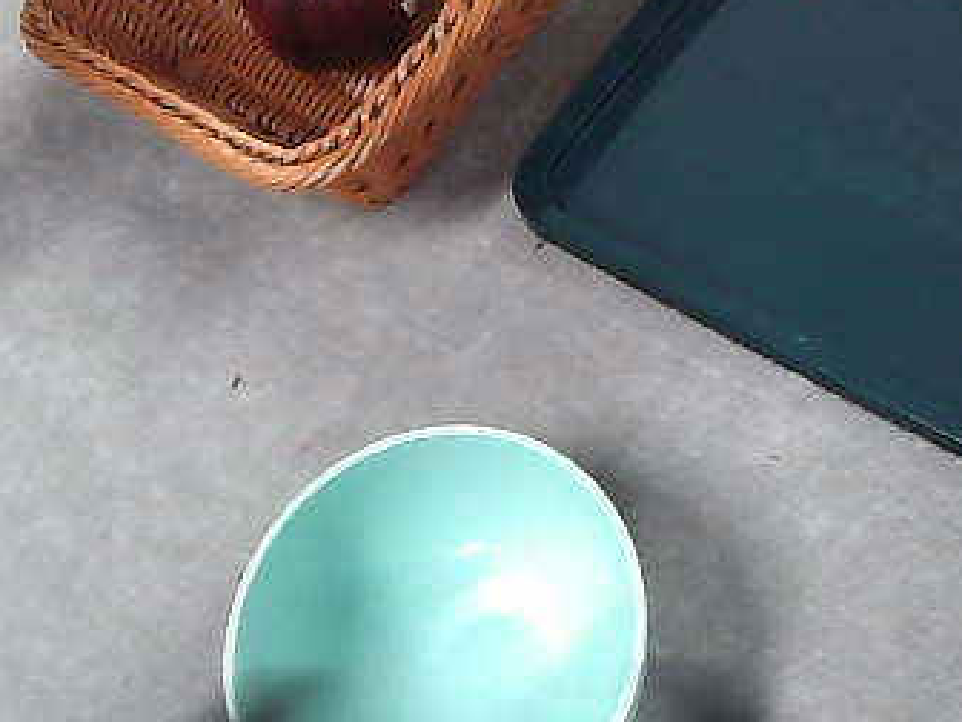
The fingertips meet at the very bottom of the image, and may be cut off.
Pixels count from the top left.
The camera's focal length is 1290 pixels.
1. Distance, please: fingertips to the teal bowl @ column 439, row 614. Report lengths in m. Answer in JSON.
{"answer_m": 0.283}
